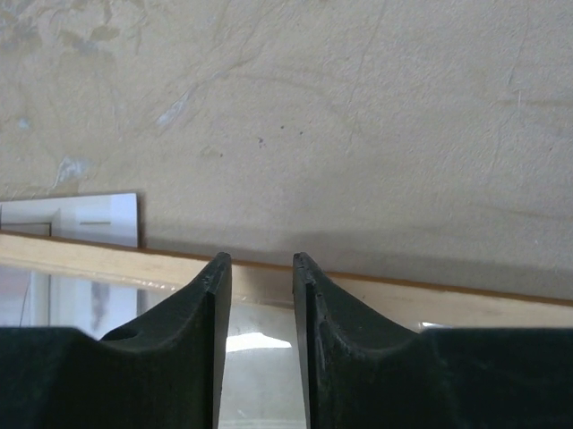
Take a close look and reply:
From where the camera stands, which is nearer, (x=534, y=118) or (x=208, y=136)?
(x=534, y=118)

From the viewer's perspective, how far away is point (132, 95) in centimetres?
20.5

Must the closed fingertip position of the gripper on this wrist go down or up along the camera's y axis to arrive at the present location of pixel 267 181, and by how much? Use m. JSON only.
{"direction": "up", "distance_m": 0.033}

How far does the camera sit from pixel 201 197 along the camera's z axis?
0.19m

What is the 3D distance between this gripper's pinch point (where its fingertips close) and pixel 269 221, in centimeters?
3.6

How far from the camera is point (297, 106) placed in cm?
18.2

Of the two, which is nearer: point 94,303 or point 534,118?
point 534,118

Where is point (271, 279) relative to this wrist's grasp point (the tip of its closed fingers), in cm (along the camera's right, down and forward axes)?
(0.3, 1.0, 1.9)

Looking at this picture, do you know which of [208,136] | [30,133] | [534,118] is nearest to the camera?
[534,118]

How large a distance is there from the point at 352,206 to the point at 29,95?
0.658 ft

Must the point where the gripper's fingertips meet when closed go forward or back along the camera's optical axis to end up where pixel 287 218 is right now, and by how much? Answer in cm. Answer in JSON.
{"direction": "forward", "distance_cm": 3.1}

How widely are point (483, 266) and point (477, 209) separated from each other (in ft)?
0.08

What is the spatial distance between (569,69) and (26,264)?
25.6 cm

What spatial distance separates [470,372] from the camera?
32 mm

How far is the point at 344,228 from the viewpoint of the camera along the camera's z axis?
17.3 centimetres

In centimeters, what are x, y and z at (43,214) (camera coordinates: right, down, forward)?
(-13.7, 0.0, 21.1)

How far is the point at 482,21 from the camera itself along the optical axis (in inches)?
6.50

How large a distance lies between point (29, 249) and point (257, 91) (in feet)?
0.45

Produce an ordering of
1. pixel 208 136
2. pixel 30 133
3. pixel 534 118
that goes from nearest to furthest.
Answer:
pixel 534 118
pixel 208 136
pixel 30 133

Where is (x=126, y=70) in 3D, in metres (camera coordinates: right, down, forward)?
(-0.087, -0.078, 0.206)

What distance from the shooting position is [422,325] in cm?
14.6

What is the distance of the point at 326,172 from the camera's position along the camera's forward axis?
17.7 centimetres

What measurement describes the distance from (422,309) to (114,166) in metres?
0.17

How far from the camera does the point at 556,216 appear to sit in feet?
0.51

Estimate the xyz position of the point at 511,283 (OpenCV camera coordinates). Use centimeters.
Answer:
(8.8, 2.7, 15.6)

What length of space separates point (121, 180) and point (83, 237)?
0.04 meters
